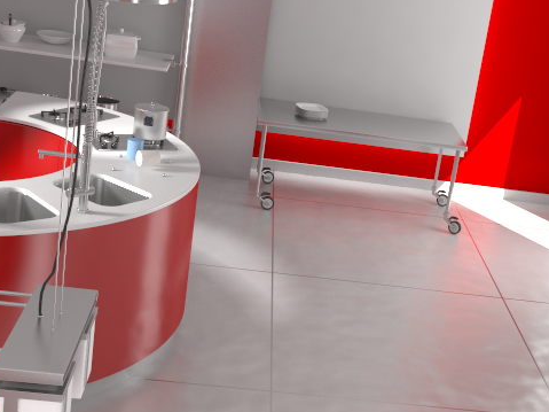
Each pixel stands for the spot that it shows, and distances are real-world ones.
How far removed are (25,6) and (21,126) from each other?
2.32 meters

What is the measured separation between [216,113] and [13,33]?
160cm

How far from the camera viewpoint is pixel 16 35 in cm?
744

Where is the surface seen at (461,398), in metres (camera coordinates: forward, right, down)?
(5.17, 0.96, 0.99)

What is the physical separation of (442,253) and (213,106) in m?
2.16

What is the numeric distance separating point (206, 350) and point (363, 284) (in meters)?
1.45

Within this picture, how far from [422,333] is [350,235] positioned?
5.02 feet

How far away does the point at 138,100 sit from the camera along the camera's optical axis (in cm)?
804

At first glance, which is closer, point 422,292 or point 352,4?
point 422,292

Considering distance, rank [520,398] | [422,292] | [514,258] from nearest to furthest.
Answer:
[520,398] < [422,292] < [514,258]

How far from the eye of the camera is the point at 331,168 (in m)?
8.51

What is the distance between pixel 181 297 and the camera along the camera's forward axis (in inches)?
210

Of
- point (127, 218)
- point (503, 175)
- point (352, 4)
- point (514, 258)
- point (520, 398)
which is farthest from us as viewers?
point (503, 175)

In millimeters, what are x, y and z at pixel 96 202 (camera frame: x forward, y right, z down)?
(5115, -869, -18)

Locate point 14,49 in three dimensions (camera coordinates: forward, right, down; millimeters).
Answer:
(7335, -1820, -1099)

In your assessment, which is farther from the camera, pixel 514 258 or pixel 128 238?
pixel 514 258

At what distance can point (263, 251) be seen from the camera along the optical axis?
266 inches

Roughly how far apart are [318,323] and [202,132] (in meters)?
2.68

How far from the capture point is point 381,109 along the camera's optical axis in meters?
8.05

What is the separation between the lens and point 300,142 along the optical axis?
846cm

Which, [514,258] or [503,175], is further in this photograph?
[503,175]

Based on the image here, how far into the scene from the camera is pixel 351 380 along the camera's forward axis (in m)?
5.23

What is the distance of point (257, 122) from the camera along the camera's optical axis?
7310 millimetres
